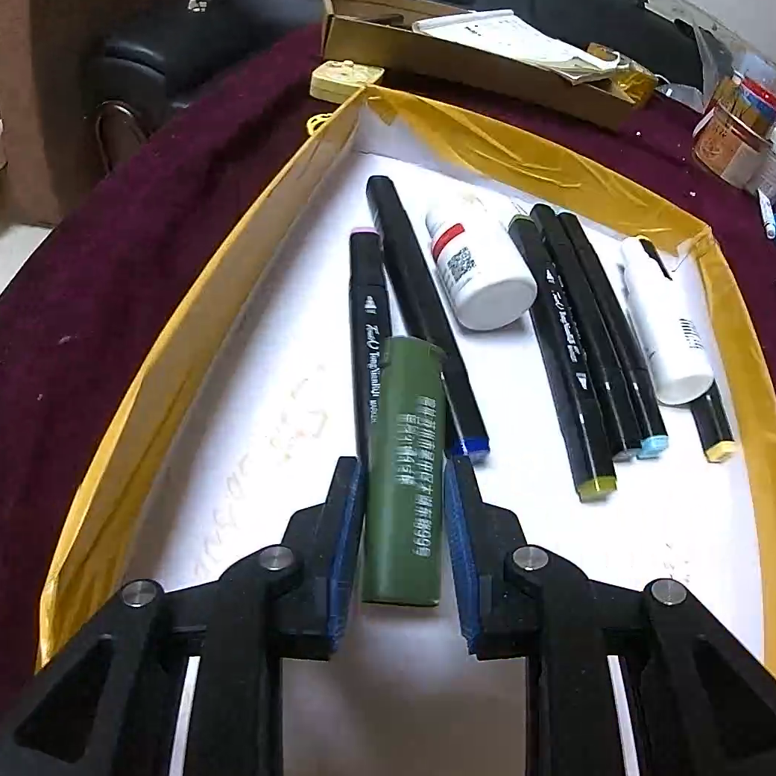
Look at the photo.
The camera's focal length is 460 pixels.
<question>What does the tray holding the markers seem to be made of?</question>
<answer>It seems to be made of cardboard with yellow tape along its edges.</answer>
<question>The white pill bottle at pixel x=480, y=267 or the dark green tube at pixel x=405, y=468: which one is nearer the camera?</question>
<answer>Looks like the dark green tube.</answer>
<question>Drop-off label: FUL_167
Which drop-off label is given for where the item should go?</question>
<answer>FUL_167</answer>
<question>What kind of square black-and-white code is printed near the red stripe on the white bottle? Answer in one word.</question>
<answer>QR</answer>
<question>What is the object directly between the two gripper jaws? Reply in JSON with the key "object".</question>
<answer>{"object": "green tube"}</answer>
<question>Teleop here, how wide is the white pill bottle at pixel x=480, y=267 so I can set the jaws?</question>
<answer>Probably around 3.2 centimetres.</answer>
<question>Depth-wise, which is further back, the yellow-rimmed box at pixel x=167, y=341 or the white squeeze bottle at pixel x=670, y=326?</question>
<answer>I'd go with the white squeeze bottle.</answer>
